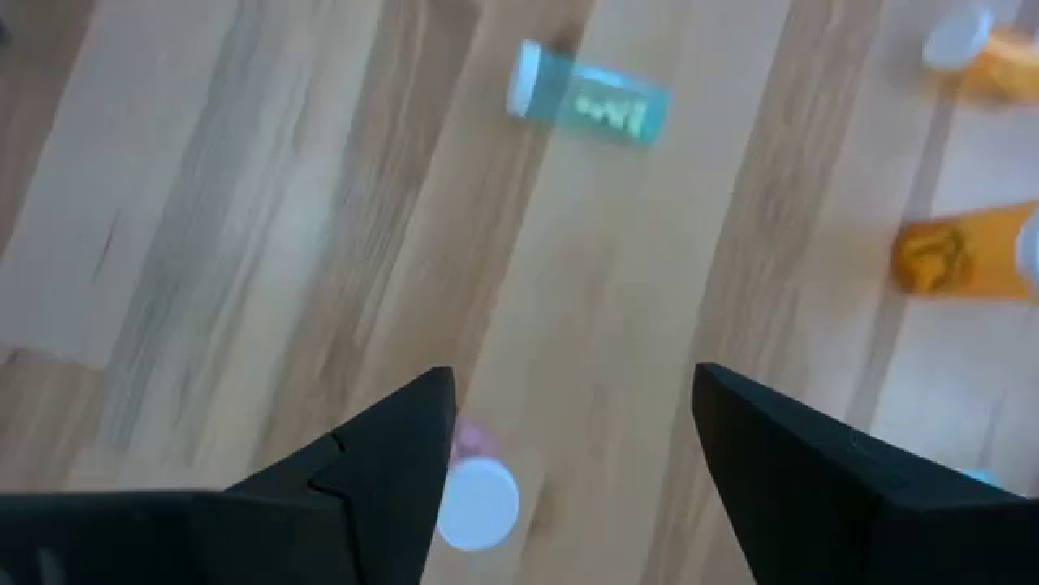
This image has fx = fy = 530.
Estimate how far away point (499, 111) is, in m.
0.22
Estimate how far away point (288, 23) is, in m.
0.20
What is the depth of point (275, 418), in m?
0.20
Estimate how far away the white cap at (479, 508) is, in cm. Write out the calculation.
Real span ≈ 2.8 cm
Opposite edges: (470, 552), (490, 458)
Span in the image = √((490 − 470)² + (552 − 458)²) = 96 px
Depth = focal length × real span ÷ span in the image = 530 × 2.8 ÷ 96 = 15.5 cm
